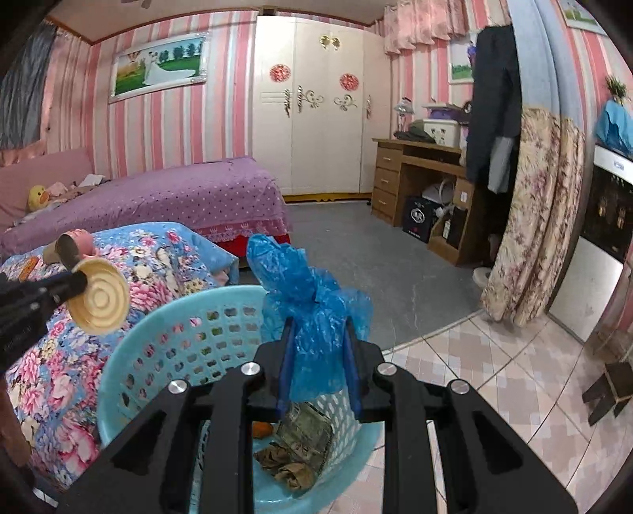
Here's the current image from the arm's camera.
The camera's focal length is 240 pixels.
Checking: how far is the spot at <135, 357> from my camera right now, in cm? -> Depth: 18.0cm.
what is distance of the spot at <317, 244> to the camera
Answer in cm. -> Estimated at 164.0cm.
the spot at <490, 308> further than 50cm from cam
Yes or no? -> Yes.
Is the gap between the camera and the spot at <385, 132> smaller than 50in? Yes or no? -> No.
